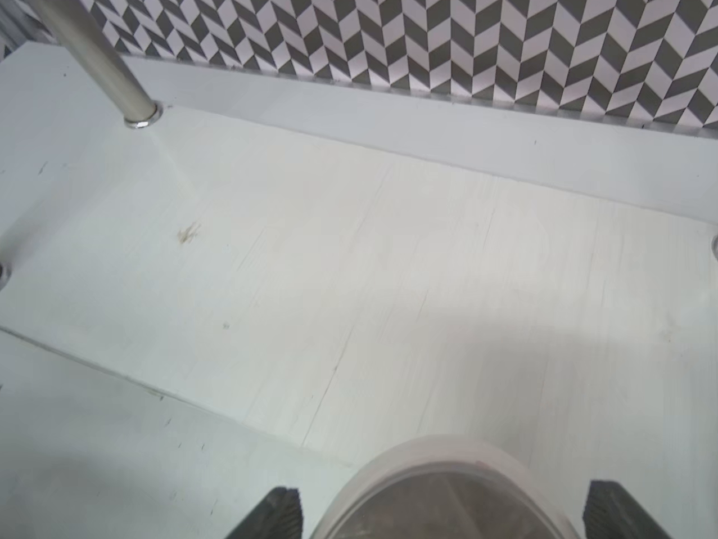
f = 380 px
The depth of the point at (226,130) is 33.5 cm.
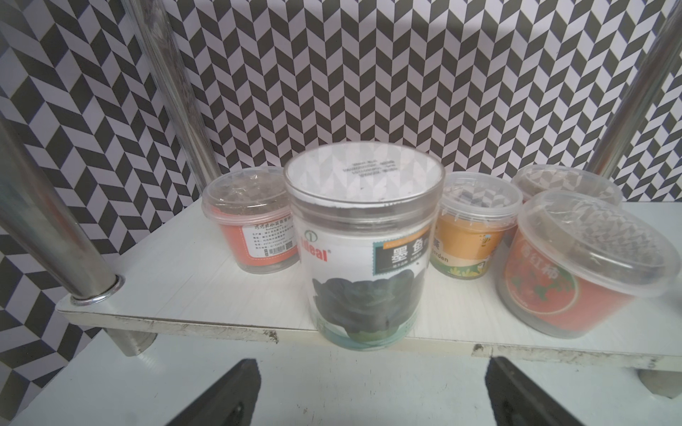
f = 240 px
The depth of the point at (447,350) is 20.1 cm.
